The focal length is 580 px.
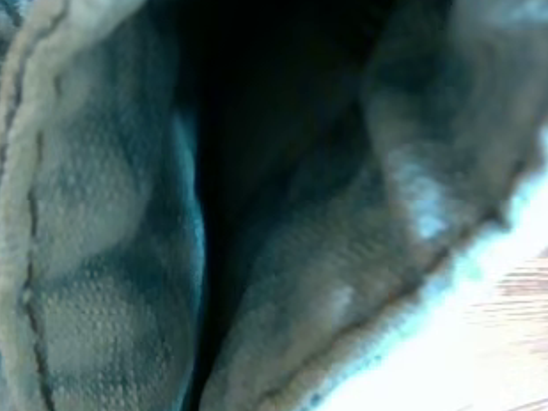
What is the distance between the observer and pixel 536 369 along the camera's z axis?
1.444 ft

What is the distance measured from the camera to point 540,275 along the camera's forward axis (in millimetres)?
424

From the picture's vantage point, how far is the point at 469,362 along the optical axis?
1.385 ft

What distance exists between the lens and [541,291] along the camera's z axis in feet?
1.40

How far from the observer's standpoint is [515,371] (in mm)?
435

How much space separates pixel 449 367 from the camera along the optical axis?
418 mm

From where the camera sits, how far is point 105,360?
0.248ft
